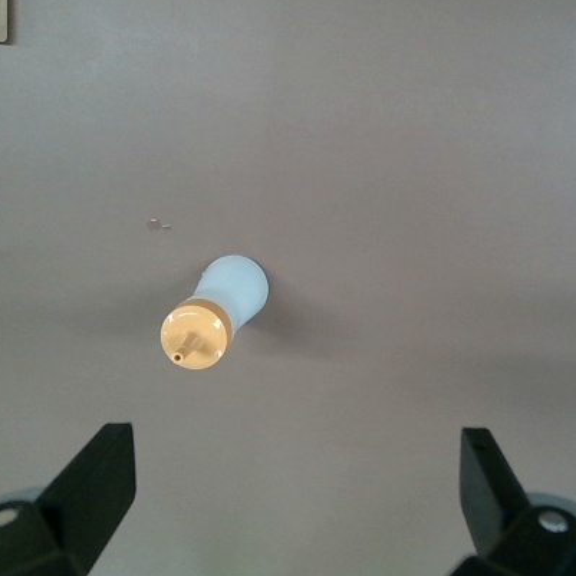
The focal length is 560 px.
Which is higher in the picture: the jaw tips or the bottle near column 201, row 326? In the picture, the bottle near column 201, row 326 appears higher than the jaw tips.
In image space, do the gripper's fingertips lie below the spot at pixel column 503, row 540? No.
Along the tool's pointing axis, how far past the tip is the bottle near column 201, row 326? Around 26.8cm to go.
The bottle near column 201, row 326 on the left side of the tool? yes
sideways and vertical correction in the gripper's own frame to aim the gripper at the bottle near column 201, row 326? Go 9.3cm to the left and 4.2cm down.
